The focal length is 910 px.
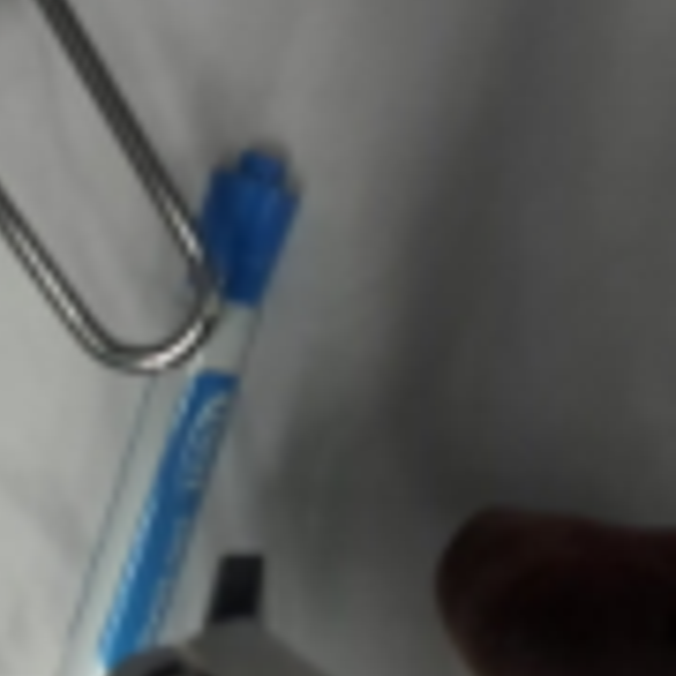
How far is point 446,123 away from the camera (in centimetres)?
19.6

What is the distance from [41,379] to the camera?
19.6cm

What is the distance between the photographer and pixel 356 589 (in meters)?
0.200

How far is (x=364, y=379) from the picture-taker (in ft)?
0.648

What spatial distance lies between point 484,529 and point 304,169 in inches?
3.33

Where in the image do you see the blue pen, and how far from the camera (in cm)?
(191, 446), 18.4 cm

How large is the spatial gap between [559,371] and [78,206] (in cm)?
10.8

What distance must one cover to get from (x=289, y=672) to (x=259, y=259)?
0.102m

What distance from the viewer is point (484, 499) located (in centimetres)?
19.9

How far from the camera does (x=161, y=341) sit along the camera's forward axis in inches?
7.52

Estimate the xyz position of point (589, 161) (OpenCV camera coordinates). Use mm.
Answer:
(52, -36, 197)

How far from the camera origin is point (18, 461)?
0.645ft

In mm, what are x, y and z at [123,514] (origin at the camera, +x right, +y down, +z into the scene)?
(-47, 39, 195)

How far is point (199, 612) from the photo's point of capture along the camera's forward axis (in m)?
0.197

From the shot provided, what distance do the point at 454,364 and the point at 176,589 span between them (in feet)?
0.260
